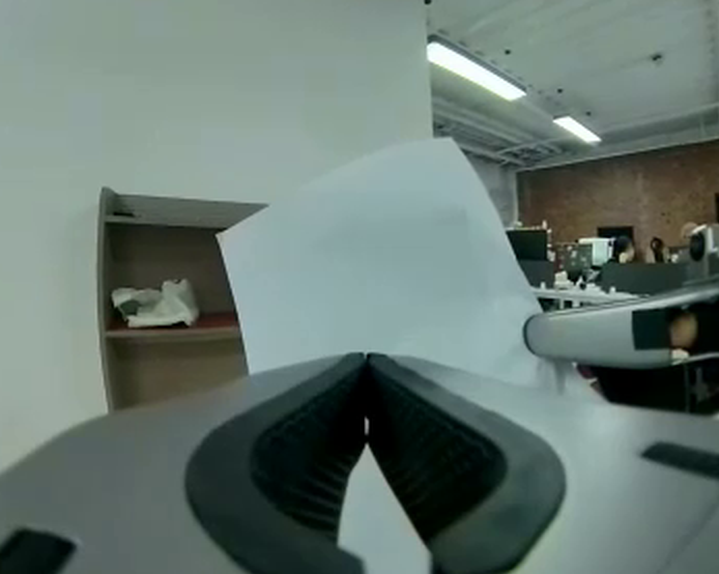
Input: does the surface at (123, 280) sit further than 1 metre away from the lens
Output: No
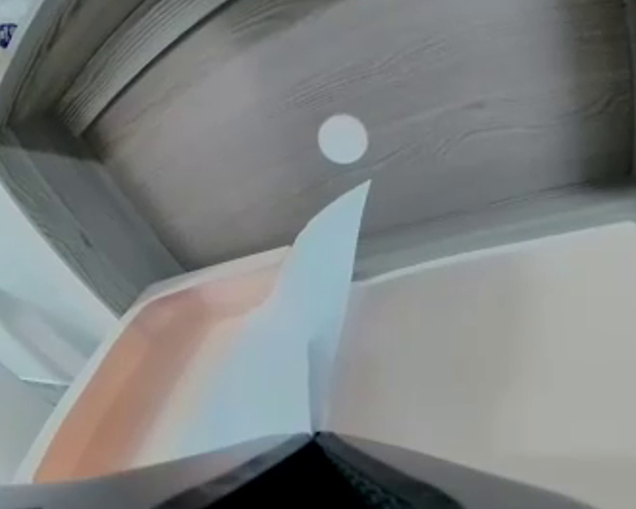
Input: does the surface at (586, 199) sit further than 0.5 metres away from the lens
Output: No
